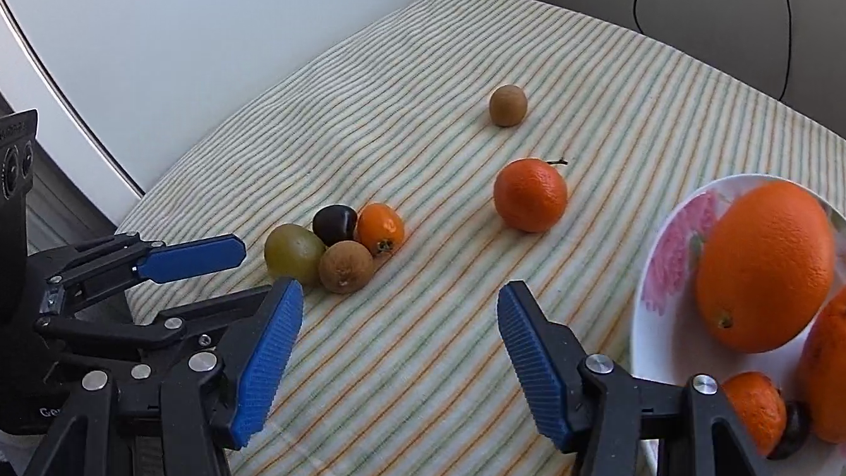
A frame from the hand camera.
**Question:** Pretend the robot grabs the brown round fruit @ (345, 265) and brings it to the plate @ (675, 347). Does the gripper carry it left or right in the frame?
**Answer:** Right

**Question:** Is the plate @ (675, 347) a place that the brown round fruit @ (345, 265) reaches by moving closer to the camera or farther from the camera?
**Answer:** Closer

**Question:** Hey, can you tell me if the brown round fruit @ (345, 265) is narrower than 0.06 meters? Write 1 for yes and 0 for no.
**Answer:** 1

**Question:** Is the brown round fruit @ (345, 265) down or up from the plate @ (675, 347), going by the image?
**Answer:** Up

